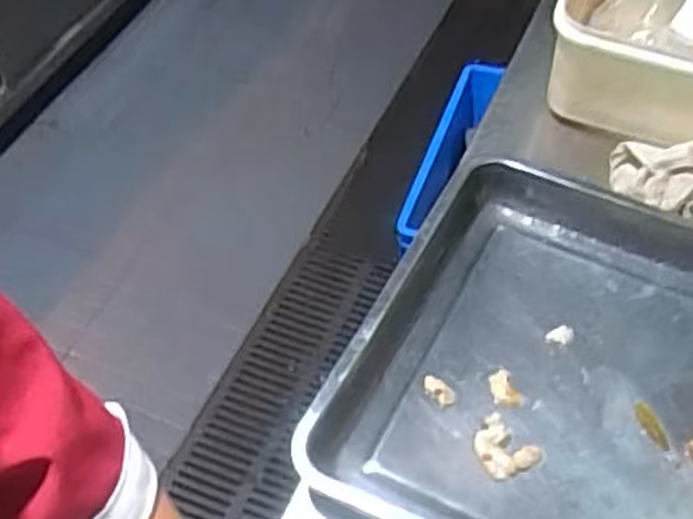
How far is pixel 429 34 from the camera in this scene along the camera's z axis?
98.54 inches

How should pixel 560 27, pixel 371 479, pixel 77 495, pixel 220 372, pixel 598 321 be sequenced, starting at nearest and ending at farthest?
1. pixel 77 495
2. pixel 371 479
3. pixel 598 321
4. pixel 560 27
5. pixel 220 372

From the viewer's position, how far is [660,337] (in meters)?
0.795

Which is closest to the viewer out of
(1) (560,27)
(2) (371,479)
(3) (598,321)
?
(2) (371,479)

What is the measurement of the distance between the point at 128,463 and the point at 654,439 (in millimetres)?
469

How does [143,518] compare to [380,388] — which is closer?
[143,518]

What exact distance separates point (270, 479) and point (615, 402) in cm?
94.8

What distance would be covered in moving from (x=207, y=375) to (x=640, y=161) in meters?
1.090

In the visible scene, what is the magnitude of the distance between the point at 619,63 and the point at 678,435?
1.236 ft

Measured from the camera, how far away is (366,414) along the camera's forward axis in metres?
0.746

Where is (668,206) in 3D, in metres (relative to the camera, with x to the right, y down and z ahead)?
(0.309, -0.050, 0.860)

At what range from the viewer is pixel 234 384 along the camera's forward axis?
1757 mm

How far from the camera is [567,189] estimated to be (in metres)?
0.865

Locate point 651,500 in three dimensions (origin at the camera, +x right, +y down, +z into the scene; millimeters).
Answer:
(241, 190, 691)

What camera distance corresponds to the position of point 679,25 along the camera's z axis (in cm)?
102.9

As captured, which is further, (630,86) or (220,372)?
(220,372)

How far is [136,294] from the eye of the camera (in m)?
1.941

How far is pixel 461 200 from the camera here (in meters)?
0.885

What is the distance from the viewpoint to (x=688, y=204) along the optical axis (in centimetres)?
85.7

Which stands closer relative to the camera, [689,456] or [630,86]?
[689,456]

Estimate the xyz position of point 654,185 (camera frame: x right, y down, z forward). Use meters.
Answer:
(0.304, -0.072, 0.886)

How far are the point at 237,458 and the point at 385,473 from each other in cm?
96.3

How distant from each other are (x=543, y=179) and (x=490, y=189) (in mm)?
52
